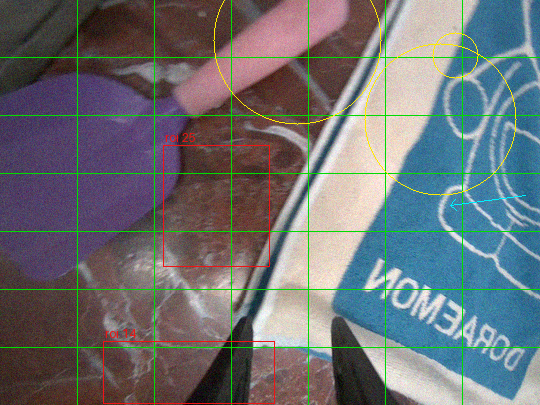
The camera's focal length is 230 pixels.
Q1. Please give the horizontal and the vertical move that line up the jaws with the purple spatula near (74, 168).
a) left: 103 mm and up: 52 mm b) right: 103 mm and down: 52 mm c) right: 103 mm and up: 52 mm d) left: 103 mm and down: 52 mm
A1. a

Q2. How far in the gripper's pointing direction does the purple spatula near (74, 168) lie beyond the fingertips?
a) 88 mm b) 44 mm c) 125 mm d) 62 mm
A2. b

